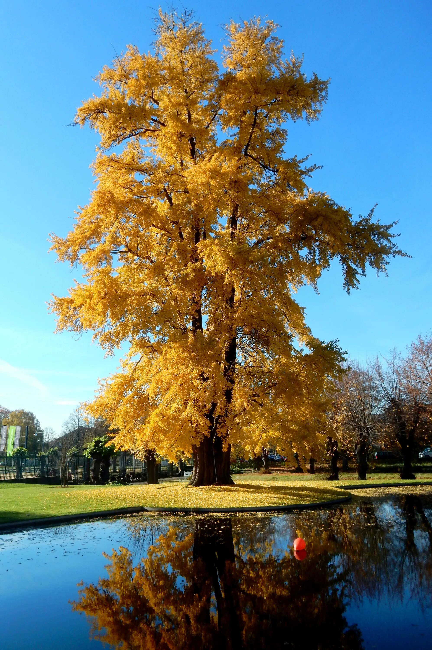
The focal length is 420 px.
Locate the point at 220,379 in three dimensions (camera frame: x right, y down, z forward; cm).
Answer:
(15, 165, 1271)

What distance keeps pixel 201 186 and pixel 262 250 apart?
2.96 meters

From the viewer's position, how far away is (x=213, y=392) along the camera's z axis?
13.2 m

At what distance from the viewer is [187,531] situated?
26.5 ft

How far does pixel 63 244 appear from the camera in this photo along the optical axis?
15219mm

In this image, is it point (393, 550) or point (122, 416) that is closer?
point (393, 550)

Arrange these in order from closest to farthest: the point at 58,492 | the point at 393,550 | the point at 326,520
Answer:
the point at 393,550, the point at 326,520, the point at 58,492

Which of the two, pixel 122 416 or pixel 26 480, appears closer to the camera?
pixel 122 416

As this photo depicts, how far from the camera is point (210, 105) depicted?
17.1 m

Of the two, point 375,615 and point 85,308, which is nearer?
point 375,615

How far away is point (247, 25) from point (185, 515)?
17.2m

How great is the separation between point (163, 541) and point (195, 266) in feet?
30.2

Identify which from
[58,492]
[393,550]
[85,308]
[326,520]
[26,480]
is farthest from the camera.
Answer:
[26,480]

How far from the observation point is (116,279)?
13.6 metres

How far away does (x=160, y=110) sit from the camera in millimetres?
15836

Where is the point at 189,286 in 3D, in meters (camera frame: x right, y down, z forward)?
(-0.93, -1.35, 14.64)

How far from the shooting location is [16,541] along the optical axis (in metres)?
7.47

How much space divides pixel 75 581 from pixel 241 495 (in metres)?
8.33

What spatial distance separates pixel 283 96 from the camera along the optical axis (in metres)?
15.0

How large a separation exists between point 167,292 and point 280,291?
156 inches

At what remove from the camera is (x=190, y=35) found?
16.4 meters

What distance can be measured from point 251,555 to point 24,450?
39.3m

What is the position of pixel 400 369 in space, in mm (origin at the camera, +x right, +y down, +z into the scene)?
(12814, 3126, 29281)
